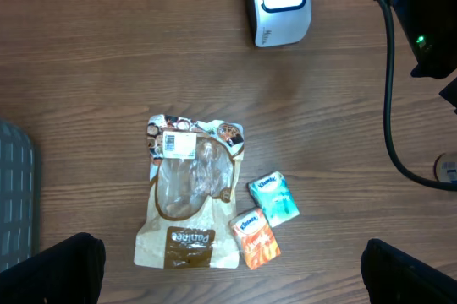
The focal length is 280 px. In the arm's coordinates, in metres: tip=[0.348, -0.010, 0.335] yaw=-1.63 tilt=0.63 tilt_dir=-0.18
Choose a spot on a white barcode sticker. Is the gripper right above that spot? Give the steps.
White barcode sticker: at (178, 140)
Going straight down, the gripper lands at: (211, 210)
Gap right in the image ≈ -0.051 m
Gap up in the image ≈ 0.102 m
Image right, in the arm's axes = (cos(yaw), sin(yaw)) = (cos(-1.63), sin(-1.63)) = (-0.059, -0.998)
Image up, in the arm's axes = (-sin(yaw), cos(yaw)) = (0.998, -0.059)
Move = gap right × image right + gap up × image up = -0.051 × (-0.059, -0.998) + 0.102 × (0.998, -0.059) = (0.105, 0.045) m
Goal = tip + move = (0.348, -0.010) + (0.105, 0.045) = (0.453, 0.035) m
Distance to move = √(0.105² + 0.045²) = 0.114 m
Lined up (within 0.02 m)? 0.114 ≥ 0.02, so no
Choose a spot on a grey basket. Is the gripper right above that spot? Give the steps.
Grey basket: at (0, 167)
Going straight down, the gripper lands at: (211, 210)
Gap right in the image ≈ -0.244 m
Gap up in the image ≈ 0.049 m
Image right, in the arm's axes = (cos(yaw), sin(yaw)) = (cos(-1.63), sin(-1.63)) = (-0.059, -0.998)
Image up, in the arm's axes = (-sin(yaw), cos(yaw)) = (0.998, -0.059)
Move = gap right × image right + gap up × image up = -0.244 × (-0.059, -0.998) + 0.049 × (0.998, -0.059) = (0.063, 0.241) m
Goal = tip + move = (0.348, -0.010) + (0.063, 0.241) = (0.411, 0.231) m
Distance to move = √(0.063² + 0.241²) = 0.249 m
Lined up (within 0.02 m)? 0.249 ≥ 0.02, so no
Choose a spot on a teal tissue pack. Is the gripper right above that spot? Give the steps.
Teal tissue pack: at (269, 190)
Going straight down, the gripper lands at: (211, 210)
Gap right in the image ≈ 0.086 m
Gap up in the image ≈ 0.031 m
Image right, in the arm's axes = (cos(yaw), sin(yaw)) = (cos(-1.63), sin(-1.63)) = (-0.059, -0.998)
Image up, in the arm's axes = (-sin(yaw), cos(yaw)) = (0.998, -0.059)
Move = gap right × image right + gap up × image up = 0.086 × (-0.059, -0.998) + 0.031 × (0.998, -0.059) = (0.026, -0.088) m
Goal = tip + move = (0.348, -0.010) + (0.026, -0.088) = (0.374, -0.098) m
Distance to move = √(0.026² + (-0.088)²) = 0.092 m
Lined up (within 0.02 m)? 0.092 ≥ 0.02, so no
